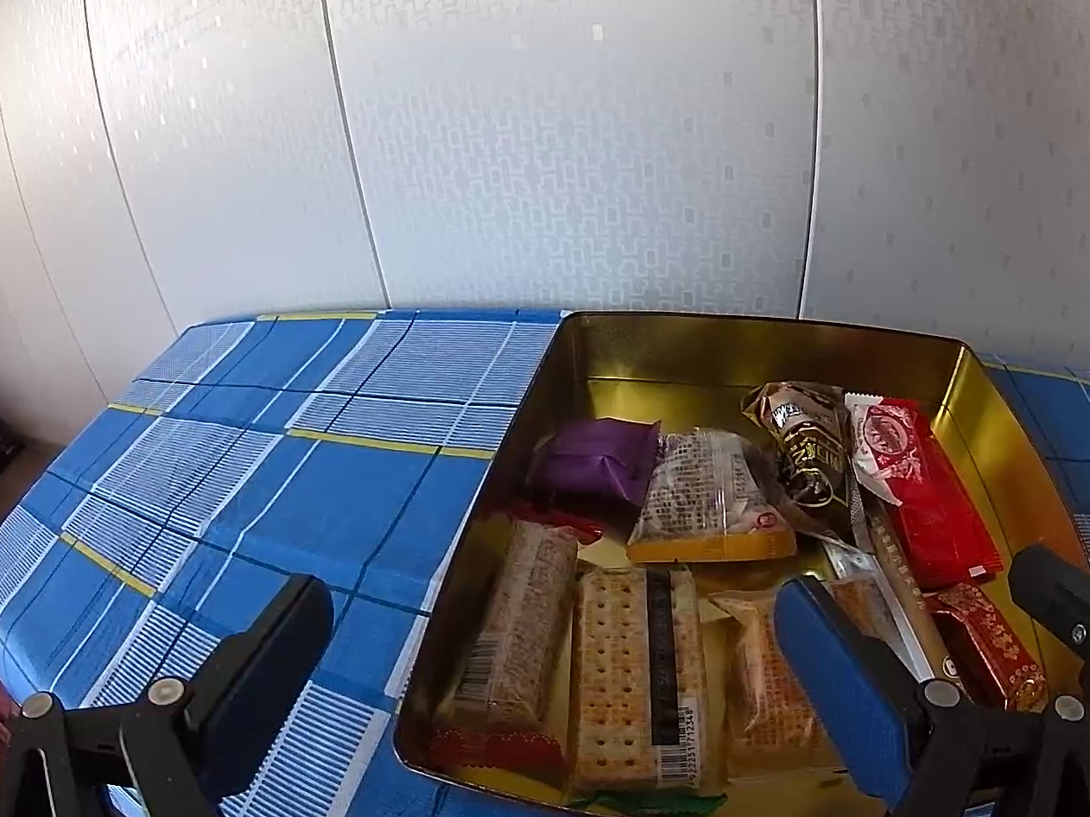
1. Looking at this picture, how long is the purple packet?
I'd say 6.0 centimetres.
2. what is distance of the purple packet to the camera
It's 25.0 centimetres away.
